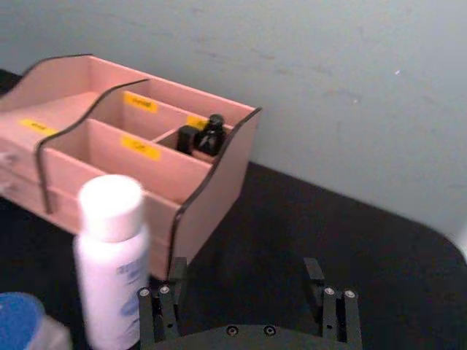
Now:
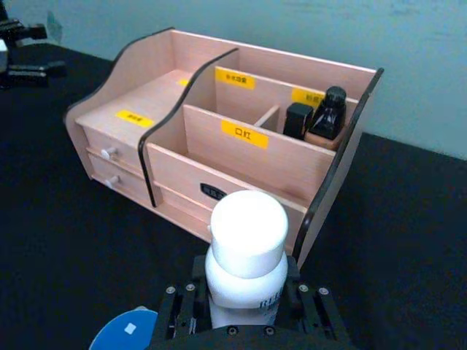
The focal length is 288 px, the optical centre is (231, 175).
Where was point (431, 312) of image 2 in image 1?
[286, 301]
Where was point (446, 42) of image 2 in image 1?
[312, 97]
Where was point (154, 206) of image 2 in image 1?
[49, 213]
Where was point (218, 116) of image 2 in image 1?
[119, 130]
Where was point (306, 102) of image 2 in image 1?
[195, 126]
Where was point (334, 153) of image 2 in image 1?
[210, 165]
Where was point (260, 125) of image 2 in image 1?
[157, 142]
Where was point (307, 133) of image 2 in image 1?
[194, 150]
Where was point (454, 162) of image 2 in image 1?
[323, 191]
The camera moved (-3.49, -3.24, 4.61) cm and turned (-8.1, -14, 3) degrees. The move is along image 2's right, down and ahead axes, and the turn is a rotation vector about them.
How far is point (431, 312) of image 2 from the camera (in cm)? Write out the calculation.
Match in image 1: (286, 301)
Lens distortion: small
With the camera's turn undone = (286, 301) rotated by (8.1, 14, -3) degrees = (365, 258)
Shift in x = 365 − 431 = -66 px
Pixels from centre = 365 − 231 = 134 px
Depth = (focal length × move right − pixels from centre × move ahead) / shift = (288 × (-3.49) − 134 × 4.61) / (-66) = (-1005.12 − 617.74) / (-66) = -1622.86 / (-66) = 24.6 cm
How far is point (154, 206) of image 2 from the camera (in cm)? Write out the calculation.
Match in image 1: (49, 213)
Lens distortion: small
With the camera's turn undone = (49, 213) rotated by (8.1, 14, -3) degrees = (138, 177)
Shift in y = 177 − 206 = -29 px
Pixels from centre = 177 − 175 = 2 px
Depth = (focal length × move down − pixels from centre × move ahead) / shift = (288 × (-3.24) − 2 × 4.61) / (-29) = (-933.12 − 9.22) / (-29) = -942.34 / (-29) = 32.5 cm
